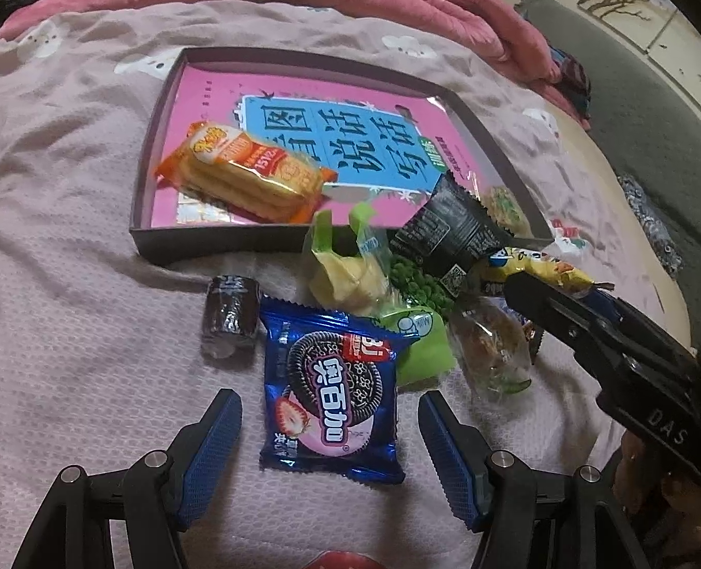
### What is the depth value of point (318,460) in cm?
11.4 cm

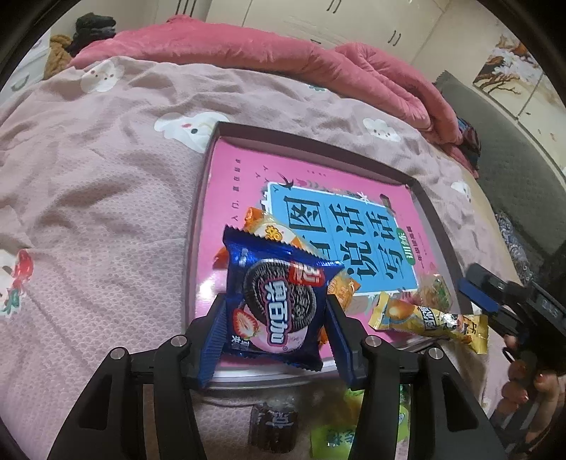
### What is the depth value of point (302,231) in cm?
19.0 cm

